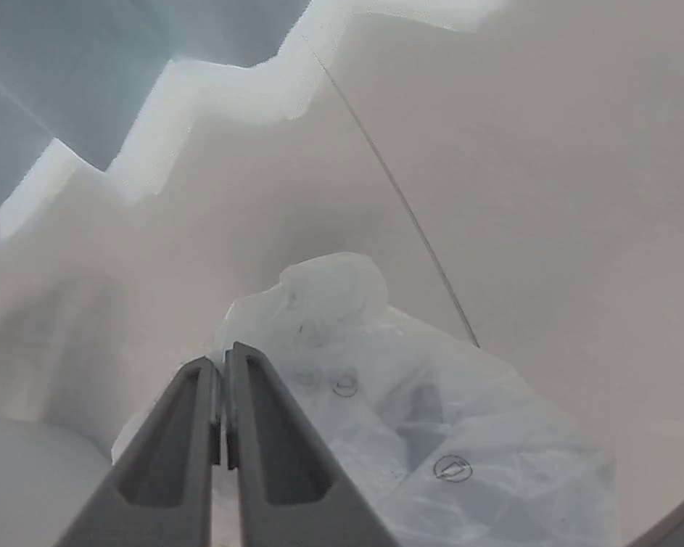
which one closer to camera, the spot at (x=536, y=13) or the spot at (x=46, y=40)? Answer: spot at (x=46, y=40)
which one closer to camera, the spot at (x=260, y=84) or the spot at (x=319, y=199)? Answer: spot at (x=319, y=199)
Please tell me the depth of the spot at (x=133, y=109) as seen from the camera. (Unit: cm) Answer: 29.5
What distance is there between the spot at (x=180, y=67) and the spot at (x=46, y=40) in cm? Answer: 16.1
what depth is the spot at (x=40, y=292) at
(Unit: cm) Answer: 30.9
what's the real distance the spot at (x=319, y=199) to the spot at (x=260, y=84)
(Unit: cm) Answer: 14.0
